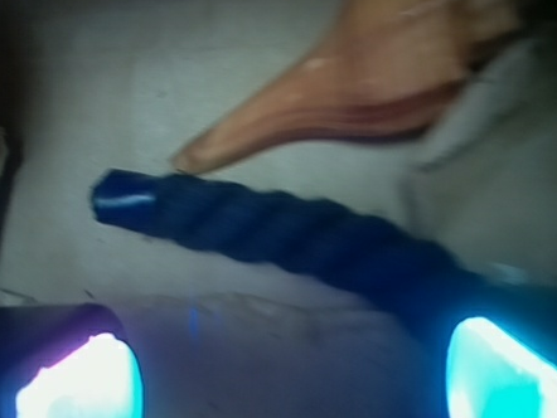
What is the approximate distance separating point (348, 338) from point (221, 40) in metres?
0.071

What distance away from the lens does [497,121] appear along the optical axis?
0.082 meters

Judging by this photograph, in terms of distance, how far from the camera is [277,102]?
8.4cm

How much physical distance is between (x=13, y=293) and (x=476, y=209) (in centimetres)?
10.6

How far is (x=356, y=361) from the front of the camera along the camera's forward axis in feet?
0.294

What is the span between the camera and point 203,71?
3.61 inches

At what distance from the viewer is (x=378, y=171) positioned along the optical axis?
3.51 inches

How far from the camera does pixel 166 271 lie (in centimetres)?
9.3

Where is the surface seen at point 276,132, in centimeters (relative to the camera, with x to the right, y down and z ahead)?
(0.0, -1.6, 8.7)

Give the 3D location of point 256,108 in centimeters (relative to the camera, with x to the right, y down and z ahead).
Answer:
(-0.5, -2.1, 8.7)

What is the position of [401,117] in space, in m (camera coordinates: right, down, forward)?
(0.023, -0.017, 0.077)

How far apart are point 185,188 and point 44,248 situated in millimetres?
37

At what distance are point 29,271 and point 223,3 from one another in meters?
0.076

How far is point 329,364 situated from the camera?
0.295 feet

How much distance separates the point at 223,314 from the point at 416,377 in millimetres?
43

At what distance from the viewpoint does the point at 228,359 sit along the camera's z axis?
9.1cm

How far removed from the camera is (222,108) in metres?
0.092
